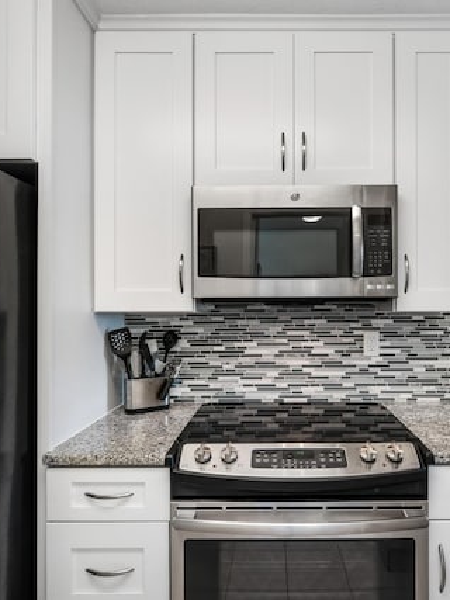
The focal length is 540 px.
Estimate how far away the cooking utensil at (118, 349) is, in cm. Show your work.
Edge pixels: (117, 327), (128, 378)
Actual span ≈ 20.5 cm
Apparent span = sqrt((128 - 117)^2 + (378 - 327)^2) = 52 px
Depth = focal length * actual span / apparent span = 540 * 20.5 / 52 = 212.9 cm
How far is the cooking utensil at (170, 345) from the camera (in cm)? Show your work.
Edge pixels: (179, 333), (163, 359)
Actual span ≈ 13.1 cm
Apparent span = sqrt((179 - 163)^2 + (359 - 333)^2) = 31 px
Depth = focal length * actual span / apparent span = 540 * 13.1 / 31 = 228.2 cm
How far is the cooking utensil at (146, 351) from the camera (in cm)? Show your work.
Edge pixels: (145, 331), (148, 376)
Actual span ≈ 18.5 cm
Apparent span = sqrt((148 - 145)^2 + (376 - 331)^2) = 45 px
Depth = focal length * actual span / apparent span = 540 * 18.5 / 45 = 222.0 cm
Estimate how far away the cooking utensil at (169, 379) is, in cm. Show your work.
Edge pixels: (175, 360), (161, 400)
Actual span ≈ 17.9 cm
Apparent span = sqrt((175 - 161)^2 + (400 - 360)^2) = 42 px
Depth = focal length * actual span / apparent span = 540 * 17.9 / 42 = 230.1 cm
